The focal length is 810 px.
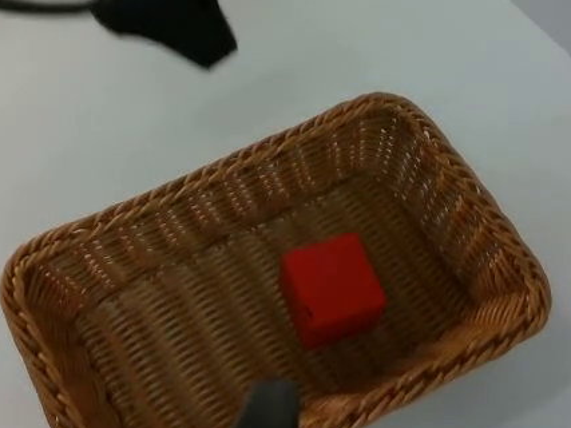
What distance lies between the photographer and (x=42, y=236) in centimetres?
48.0

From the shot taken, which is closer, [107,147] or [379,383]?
[379,383]

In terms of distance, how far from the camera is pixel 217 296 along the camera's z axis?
0.528 m

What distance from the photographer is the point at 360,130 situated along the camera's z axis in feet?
1.809

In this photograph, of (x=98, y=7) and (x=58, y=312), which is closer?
(x=98, y=7)

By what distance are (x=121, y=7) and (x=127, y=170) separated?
0.849 ft

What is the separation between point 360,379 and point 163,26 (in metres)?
0.261

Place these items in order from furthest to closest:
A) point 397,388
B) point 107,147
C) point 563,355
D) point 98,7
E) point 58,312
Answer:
point 107,147
point 563,355
point 58,312
point 397,388
point 98,7

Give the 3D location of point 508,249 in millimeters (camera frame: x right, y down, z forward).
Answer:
(138, 22, 503)

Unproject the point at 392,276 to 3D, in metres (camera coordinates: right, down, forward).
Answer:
(0.072, 0.042, 0.544)

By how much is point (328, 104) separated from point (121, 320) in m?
0.230

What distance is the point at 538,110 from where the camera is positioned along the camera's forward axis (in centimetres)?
63.6

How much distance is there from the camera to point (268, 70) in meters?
0.635

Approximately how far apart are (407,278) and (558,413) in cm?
12.7

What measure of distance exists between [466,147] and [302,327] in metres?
0.212

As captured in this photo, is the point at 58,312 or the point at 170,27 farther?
the point at 58,312

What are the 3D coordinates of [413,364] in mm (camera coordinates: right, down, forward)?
(77, 90, 486)

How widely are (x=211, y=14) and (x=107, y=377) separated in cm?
24.6

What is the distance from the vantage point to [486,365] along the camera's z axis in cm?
53.3

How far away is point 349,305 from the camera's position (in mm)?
473

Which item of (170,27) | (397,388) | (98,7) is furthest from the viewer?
(397,388)

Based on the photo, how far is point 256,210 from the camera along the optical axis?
0.548m

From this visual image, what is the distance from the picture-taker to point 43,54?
62.6 cm
